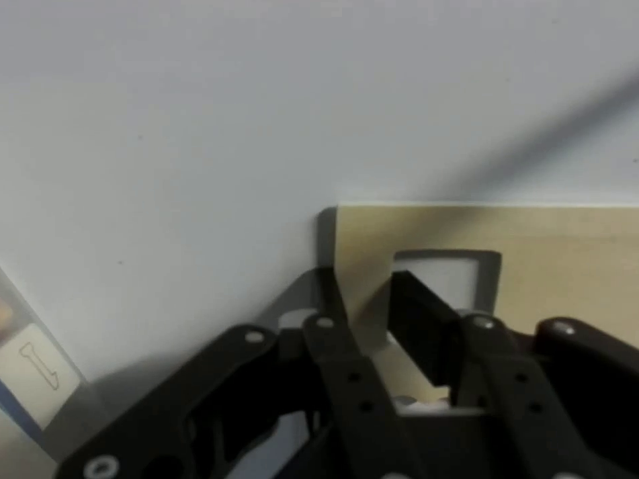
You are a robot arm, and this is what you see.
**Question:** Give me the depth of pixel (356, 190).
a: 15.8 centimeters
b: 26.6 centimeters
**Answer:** a

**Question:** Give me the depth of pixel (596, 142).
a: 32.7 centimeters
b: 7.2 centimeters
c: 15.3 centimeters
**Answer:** c

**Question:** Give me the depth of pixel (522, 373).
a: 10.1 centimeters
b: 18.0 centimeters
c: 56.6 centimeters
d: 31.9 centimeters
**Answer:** a

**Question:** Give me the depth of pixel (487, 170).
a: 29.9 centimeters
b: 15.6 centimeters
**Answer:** b

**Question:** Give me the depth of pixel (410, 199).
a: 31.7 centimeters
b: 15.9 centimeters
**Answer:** b

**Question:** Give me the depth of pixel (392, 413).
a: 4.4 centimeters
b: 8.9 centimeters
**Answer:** b

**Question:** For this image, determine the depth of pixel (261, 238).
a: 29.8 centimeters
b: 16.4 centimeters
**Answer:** b

